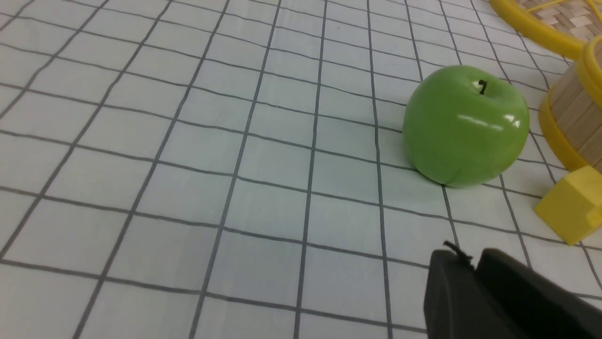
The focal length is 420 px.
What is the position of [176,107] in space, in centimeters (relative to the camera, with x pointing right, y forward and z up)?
(-9.0, 30.0, 4.8)

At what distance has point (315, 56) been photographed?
38.3 cm

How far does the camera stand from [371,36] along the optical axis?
0.433 metres

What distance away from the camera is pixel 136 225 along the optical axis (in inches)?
9.09

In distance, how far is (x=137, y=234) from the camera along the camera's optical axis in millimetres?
228

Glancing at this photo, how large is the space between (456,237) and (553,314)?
193mm

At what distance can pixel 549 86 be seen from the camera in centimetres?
44.1

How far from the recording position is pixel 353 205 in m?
0.273

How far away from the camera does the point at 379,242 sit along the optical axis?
258 millimetres

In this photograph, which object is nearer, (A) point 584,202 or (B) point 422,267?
(B) point 422,267

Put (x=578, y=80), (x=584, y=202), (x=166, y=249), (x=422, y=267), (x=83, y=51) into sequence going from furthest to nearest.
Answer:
(x=578, y=80), (x=83, y=51), (x=584, y=202), (x=422, y=267), (x=166, y=249)

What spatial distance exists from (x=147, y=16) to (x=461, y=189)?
0.971ft

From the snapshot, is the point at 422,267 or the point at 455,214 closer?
the point at 422,267

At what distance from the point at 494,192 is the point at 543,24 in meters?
0.312

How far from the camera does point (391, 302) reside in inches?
9.17

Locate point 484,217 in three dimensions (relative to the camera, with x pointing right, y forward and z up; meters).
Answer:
(0.124, 0.291, -0.029)

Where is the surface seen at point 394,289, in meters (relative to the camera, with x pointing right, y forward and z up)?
(0.051, 0.238, -0.064)

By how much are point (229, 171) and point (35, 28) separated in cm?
20.0

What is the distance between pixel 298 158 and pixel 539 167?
199 mm

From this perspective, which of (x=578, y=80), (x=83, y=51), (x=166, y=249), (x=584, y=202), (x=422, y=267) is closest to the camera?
(x=166, y=249)

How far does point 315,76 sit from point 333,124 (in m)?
0.060

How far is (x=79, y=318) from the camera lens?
194mm

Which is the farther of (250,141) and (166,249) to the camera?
(250,141)
